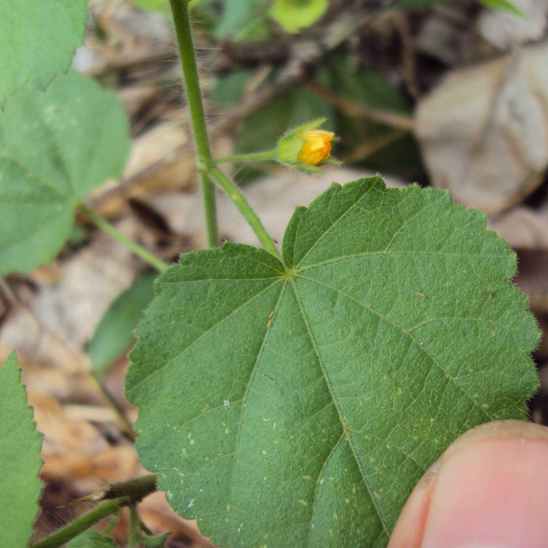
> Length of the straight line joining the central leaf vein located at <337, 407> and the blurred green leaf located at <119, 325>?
Estimated: 0.053 meters.
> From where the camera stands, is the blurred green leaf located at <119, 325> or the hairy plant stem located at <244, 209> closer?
The hairy plant stem is closer.
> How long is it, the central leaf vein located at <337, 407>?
My estimate is 0.026 meters.
